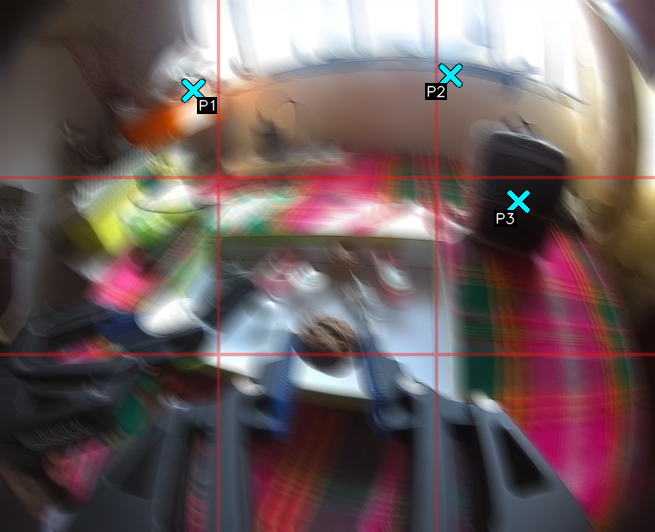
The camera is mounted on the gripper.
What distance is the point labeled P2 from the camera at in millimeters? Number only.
328

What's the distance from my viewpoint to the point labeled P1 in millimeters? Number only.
388

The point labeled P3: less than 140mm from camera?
no

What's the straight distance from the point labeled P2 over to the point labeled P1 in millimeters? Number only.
537

